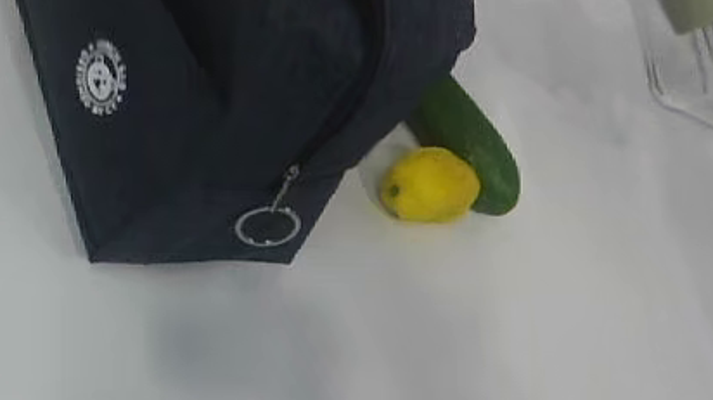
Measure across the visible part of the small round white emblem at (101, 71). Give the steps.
Actual span ≈ 3.5 cm
Endpoints: (101, 40), (101, 116)
Span in the image = 116 - 40 = 76 px
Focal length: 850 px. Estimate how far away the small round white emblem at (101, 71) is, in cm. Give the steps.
Depth = focal length · actual span / span in the image = 850 · 3.5 / 76 = 39.1 cm
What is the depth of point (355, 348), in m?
0.460
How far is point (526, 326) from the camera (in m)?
0.525
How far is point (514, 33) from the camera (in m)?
0.684
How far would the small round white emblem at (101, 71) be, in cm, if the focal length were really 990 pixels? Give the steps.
Depth = focal length · actual span / span in the image = 990 · 3.5 / 76 = 45.6 cm
